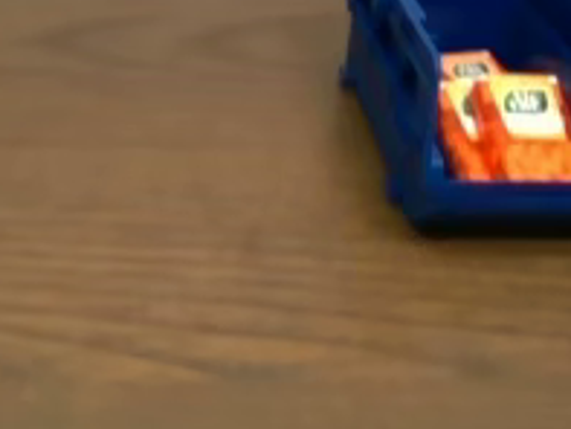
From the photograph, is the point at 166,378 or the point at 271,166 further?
the point at 271,166

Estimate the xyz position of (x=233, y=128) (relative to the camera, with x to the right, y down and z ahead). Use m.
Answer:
(-0.026, -0.041, 0.456)

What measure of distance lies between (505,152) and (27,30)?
0.269m

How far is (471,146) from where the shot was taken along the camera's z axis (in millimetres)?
413

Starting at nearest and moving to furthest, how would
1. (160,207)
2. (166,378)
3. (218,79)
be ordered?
(166,378) < (160,207) < (218,79)

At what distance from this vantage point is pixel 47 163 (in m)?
0.414

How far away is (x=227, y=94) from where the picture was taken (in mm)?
481

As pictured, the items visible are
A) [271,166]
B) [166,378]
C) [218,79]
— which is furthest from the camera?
[218,79]

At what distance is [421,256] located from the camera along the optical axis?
39.3cm

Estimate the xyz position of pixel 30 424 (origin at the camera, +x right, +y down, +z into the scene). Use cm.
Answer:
(-8.3, 6.8, 30.1)

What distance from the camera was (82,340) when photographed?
0.333m

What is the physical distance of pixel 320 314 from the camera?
0.359m

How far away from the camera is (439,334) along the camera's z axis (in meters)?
0.358

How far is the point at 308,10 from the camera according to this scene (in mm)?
565

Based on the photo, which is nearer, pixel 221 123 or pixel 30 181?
pixel 30 181

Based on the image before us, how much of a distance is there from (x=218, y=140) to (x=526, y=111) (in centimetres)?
13.4

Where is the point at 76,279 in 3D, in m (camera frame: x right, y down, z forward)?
(-0.080, 0.025, 0.357)

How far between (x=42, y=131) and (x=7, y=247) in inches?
3.42

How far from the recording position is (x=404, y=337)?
354 millimetres

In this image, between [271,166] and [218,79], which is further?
[218,79]

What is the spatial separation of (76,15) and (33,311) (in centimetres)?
25.0

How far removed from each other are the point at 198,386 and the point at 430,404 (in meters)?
0.077

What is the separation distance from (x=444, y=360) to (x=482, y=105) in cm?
12.2
